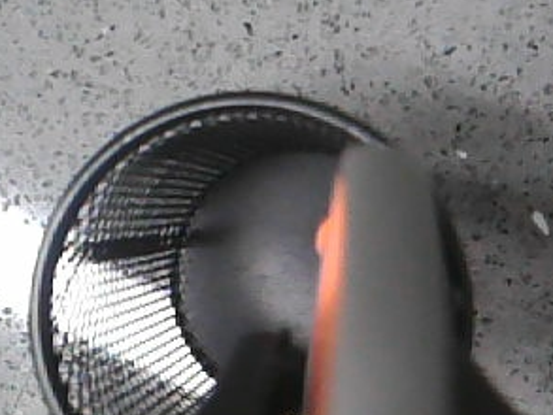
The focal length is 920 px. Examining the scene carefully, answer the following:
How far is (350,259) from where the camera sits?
9.1 cm

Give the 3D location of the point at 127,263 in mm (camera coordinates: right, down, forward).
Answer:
(-37, 14, 238)

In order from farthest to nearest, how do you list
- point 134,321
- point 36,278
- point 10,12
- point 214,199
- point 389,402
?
point 10,12
point 214,199
point 134,321
point 36,278
point 389,402

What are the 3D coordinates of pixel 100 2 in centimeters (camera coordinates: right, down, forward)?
(-5.4, -6.3, 28.6)

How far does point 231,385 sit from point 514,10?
0.201 meters

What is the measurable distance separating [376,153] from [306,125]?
9.2 cm

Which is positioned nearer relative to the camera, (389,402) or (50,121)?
(389,402)

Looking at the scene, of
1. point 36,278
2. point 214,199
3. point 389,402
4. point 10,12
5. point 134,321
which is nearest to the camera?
point 389,402

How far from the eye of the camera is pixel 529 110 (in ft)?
0.882

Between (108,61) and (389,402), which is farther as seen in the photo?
(108,61)

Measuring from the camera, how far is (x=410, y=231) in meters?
0.093

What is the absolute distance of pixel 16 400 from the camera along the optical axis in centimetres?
28.7

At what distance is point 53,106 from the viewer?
0.943ft

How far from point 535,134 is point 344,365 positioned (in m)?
0.203

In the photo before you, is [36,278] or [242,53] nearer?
[36,278]

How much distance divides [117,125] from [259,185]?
1.99 inches

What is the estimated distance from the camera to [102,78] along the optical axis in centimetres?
28.5

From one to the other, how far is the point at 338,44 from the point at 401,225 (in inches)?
7.45

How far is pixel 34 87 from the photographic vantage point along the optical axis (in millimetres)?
288

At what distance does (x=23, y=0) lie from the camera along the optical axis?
0.950ft

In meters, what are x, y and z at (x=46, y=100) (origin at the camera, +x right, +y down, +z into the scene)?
(-0.070, -0.033, 0.288)

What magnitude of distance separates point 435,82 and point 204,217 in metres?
0.079

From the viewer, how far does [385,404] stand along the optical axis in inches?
3.09
